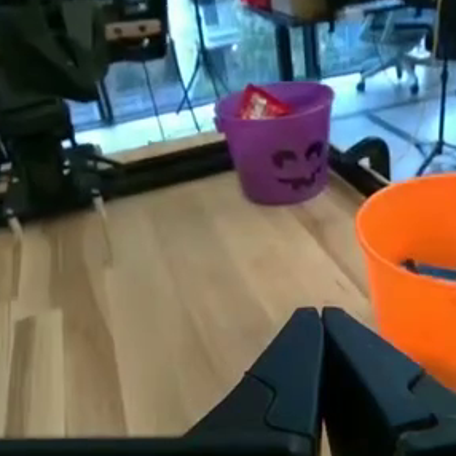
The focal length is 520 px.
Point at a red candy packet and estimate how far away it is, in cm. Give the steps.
Position in the image: (260, 106)
Edges: (241, 102), (281, 102)
Span in the image = 281 - 241 = 40 px
Actual span ≈ 5.2 cm
Depth = focal length × actual span / span in the image = 520 × 5.2 / 40 = 67.6 cm
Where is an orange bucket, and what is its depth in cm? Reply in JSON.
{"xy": [445, 219], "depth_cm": 41.5}
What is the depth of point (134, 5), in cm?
39.0
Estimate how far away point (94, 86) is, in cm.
32.7
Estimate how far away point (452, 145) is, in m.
2.880
